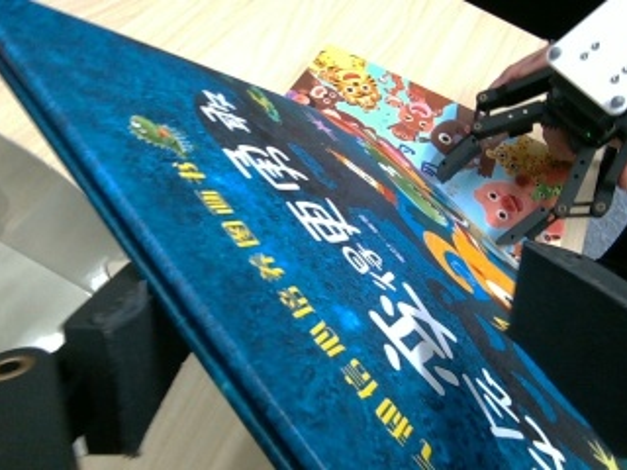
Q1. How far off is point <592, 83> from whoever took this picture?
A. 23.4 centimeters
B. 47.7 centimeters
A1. A.

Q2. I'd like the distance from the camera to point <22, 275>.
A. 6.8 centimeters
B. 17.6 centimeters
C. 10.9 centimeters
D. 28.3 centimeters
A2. D.

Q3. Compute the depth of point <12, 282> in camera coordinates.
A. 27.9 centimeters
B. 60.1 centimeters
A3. A.

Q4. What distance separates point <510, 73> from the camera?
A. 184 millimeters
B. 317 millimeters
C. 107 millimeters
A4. B.

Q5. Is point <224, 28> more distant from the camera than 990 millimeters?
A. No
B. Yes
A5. A.

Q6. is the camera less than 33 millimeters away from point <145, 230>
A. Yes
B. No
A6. B.

